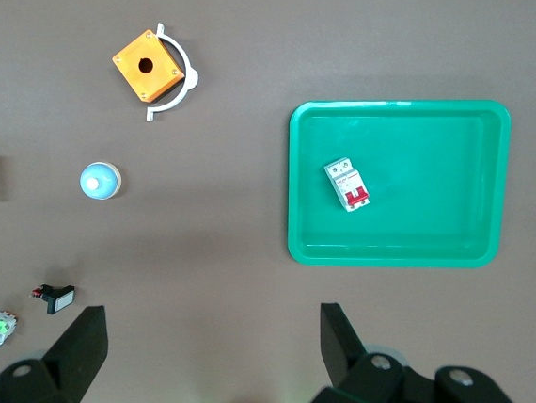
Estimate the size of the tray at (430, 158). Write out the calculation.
Real span ≈ 33.0 cm
Edges: (289, 181), (504, 184)
Span in the image = √((504 - 289)² + (184 - 181)²) = 215 px
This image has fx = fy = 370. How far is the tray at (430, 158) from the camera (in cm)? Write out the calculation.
Distance from the camera = focal length · real span / span in the image = 370 · 33.0 / 215 = 56.8 cm
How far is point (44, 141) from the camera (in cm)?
61.9
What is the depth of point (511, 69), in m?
0.556
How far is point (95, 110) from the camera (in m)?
0.605
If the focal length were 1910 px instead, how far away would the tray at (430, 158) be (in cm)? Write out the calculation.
Distance from the camera = focal length · real span / span in the image = 1910 · 33.0 / 215 = 293.2 cm
